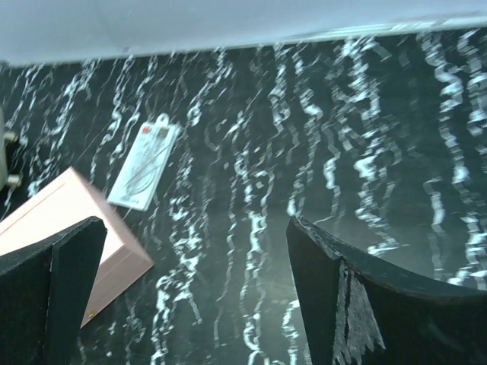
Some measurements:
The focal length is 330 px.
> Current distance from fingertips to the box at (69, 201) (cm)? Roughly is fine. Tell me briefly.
It measures 38 centimetres.
